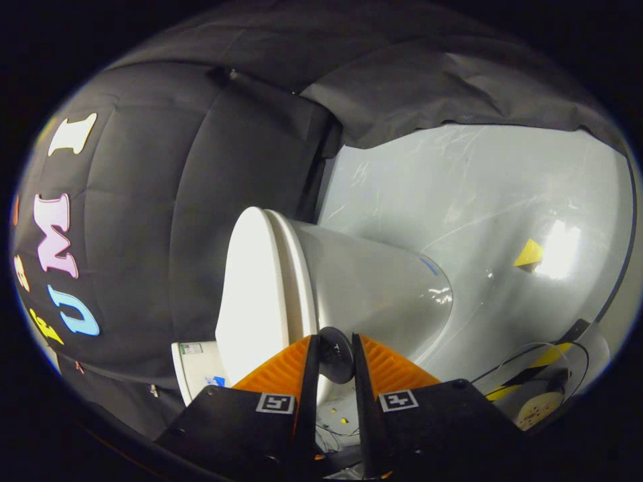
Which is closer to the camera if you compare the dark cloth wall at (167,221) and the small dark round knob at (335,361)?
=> small dark round knob
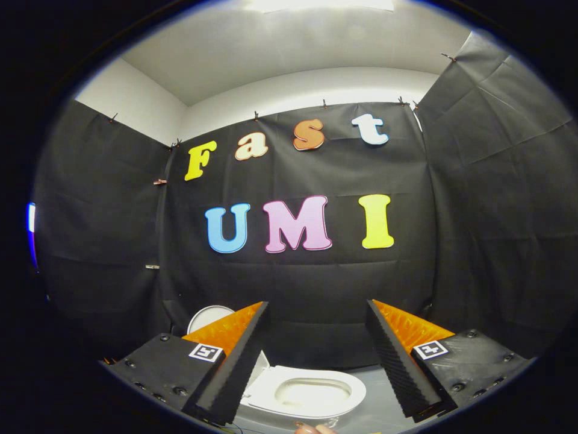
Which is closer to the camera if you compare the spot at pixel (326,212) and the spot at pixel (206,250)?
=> spot at pixel (326,212)
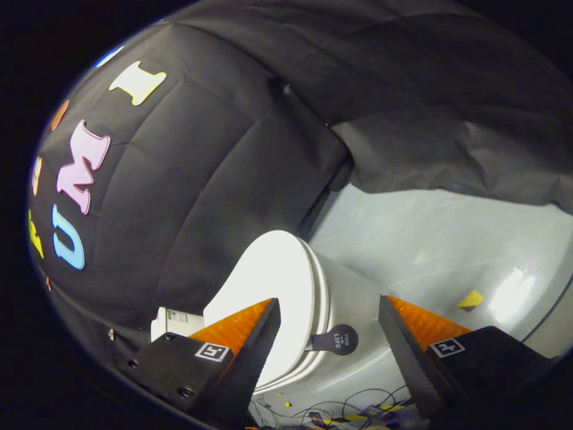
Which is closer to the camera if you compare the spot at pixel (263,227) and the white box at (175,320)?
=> white box at (175,320)
